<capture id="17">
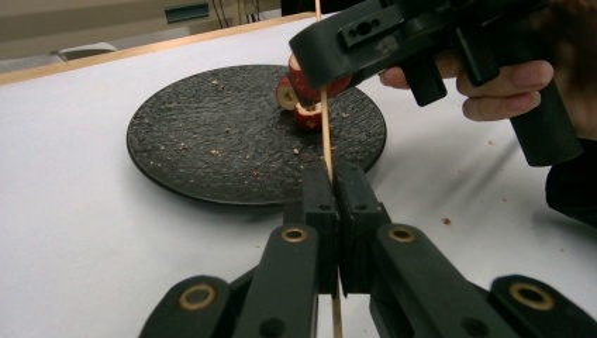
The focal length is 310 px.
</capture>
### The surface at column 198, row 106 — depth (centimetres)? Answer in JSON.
{"value_cm": 28.3}

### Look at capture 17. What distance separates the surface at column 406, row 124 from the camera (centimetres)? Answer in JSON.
{"value_cm": 30.2}

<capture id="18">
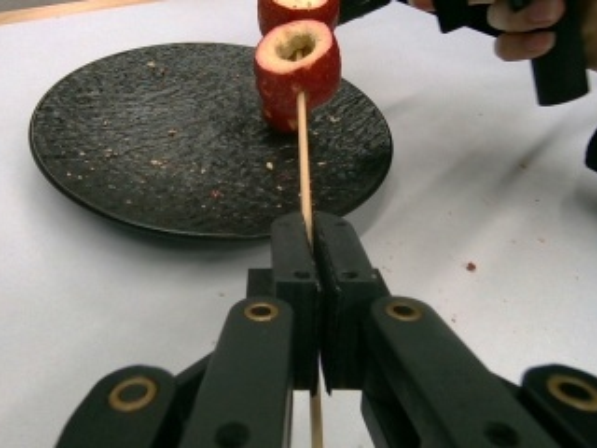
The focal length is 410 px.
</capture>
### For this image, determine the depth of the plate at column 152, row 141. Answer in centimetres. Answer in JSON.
{"value_cm": 23.3}

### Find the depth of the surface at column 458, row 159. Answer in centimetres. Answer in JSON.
{"value_cm": 28.9}

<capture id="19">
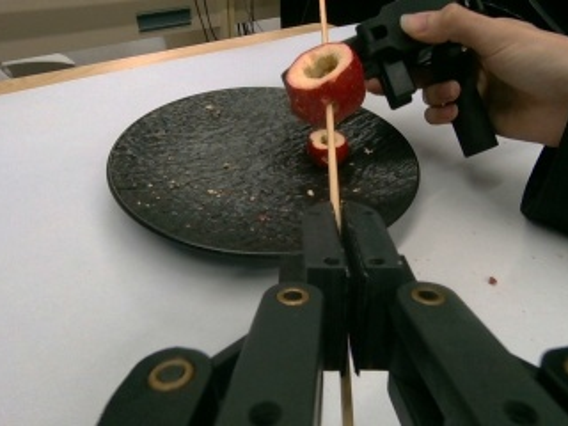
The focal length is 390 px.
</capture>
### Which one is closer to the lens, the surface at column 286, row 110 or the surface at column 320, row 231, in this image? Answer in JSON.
{"value": "surface at column 320, row 231"}

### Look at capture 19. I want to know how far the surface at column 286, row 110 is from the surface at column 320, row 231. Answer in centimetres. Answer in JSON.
{"value_cm": 25.5}

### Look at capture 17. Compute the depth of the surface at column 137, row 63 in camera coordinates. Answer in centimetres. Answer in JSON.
{"value_cm": 37.9}

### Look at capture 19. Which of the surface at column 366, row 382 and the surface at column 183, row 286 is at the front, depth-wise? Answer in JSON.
{"value": "surface at column 366, row 382"}

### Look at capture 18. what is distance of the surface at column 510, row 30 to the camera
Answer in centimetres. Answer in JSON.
{"value_cm": 23.2}

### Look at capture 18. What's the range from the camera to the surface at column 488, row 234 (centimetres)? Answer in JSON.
{"value_cm": 23.8}

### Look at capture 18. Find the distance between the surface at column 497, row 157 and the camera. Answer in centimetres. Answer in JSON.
{"value_cm": 29.9}

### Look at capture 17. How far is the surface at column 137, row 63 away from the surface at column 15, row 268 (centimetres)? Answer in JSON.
{"value_cm": 28.4}

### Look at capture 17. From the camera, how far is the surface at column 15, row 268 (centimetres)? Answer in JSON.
{"value_cm": 17.0}

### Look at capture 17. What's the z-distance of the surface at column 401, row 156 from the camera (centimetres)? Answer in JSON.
{"value_cm": 26.3}

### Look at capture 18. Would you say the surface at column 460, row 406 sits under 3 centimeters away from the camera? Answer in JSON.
{"value": false}

